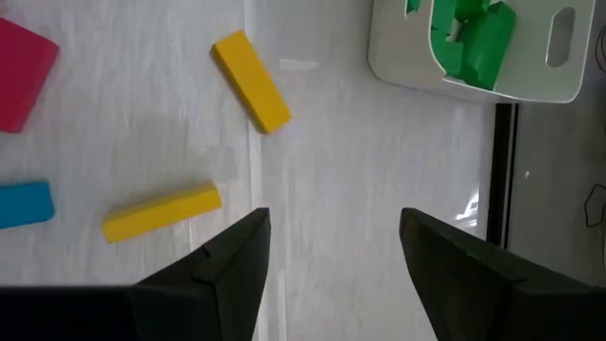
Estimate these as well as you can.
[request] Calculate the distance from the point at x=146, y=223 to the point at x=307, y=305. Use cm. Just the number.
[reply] 17
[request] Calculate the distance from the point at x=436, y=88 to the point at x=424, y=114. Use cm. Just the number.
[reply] 4
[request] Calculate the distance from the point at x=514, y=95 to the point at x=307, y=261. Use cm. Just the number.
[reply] 29
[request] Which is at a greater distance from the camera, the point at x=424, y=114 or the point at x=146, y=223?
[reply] point at x=424, y=114
